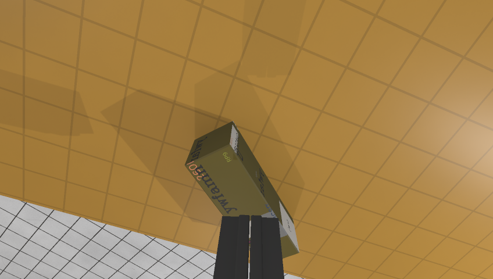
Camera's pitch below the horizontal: 62 deg
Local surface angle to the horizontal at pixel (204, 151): 90 deg
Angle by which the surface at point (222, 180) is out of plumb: 90 deg
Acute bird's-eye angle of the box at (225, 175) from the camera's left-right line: 62 deg
